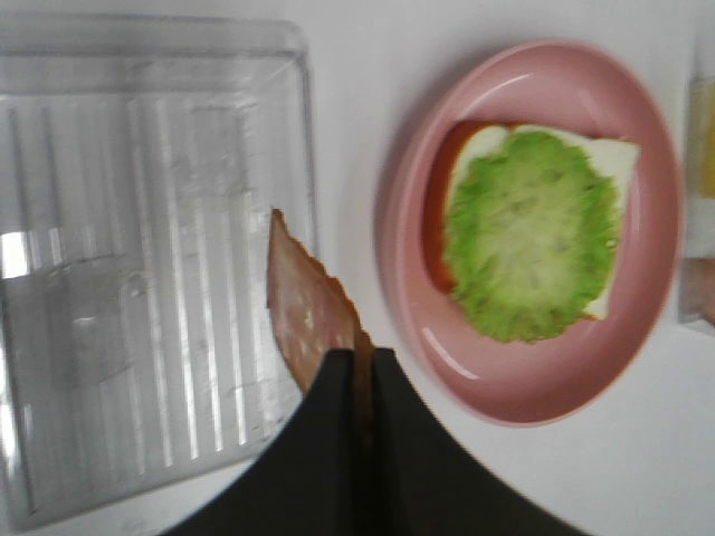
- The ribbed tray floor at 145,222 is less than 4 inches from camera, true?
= No
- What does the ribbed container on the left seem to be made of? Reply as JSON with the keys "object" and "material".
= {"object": "ribbed container", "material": "clear plastic"}
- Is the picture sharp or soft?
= It is fairly soft, with blurred edges and little fine detail.
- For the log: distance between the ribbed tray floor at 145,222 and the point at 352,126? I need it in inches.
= 4
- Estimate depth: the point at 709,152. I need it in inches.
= 15
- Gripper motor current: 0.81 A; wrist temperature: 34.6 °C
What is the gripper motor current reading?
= 0.81 A
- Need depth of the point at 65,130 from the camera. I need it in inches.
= 9
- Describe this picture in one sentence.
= A dark gripper holds a thin brownish-pink slice near a clear ribbed container, beside a pink dish of bread topped with green lettuce on a white surface.
